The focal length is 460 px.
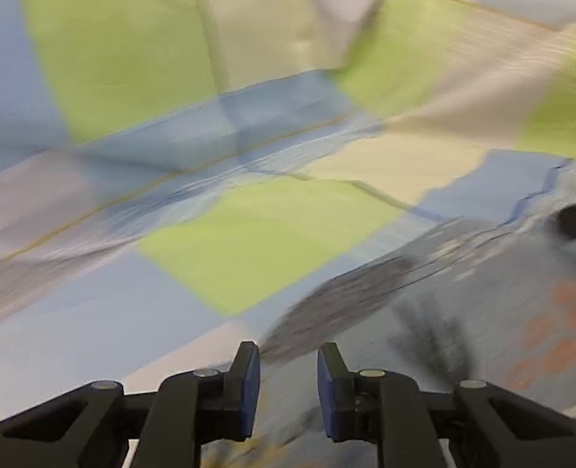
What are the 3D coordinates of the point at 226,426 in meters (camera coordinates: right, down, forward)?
(-0.013, 0.041, 0.092)

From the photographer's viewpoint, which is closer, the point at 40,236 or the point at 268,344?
the point at 268,344

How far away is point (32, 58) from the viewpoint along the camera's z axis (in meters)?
0.300

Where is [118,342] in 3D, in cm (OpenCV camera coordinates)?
(-10.3, 6.6, 26.4)

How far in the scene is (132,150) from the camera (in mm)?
377

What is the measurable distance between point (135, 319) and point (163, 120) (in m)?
0.193

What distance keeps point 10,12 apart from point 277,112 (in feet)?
0.965

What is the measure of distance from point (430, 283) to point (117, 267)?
0.236m

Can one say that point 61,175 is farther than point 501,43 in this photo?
No

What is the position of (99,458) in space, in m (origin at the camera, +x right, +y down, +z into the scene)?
(-0.034, 0.040, 0.071)

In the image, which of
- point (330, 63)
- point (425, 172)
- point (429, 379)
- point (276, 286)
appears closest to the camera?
point (429, 379)

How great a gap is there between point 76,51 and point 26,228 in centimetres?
14.6

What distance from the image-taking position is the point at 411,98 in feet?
1.610

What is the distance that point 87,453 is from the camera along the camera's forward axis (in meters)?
0.066

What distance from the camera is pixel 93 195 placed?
1.174 feet

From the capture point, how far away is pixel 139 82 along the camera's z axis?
0.373m

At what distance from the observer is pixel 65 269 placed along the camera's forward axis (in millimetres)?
343

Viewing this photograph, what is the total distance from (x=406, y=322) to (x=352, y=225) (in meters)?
0.143

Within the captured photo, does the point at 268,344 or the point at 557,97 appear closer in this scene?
the point at 268,344

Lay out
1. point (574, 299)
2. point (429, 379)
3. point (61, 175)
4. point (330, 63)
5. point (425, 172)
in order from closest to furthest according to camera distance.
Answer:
1. point (429, 379)
2. point (574, 299)
3. point (61, 175)
4. point (425, 172)
5. point (330, 63)

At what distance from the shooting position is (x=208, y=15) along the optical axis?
410 millimetres

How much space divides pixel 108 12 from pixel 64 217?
177 millimetres

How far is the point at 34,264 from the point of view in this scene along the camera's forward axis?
326mm
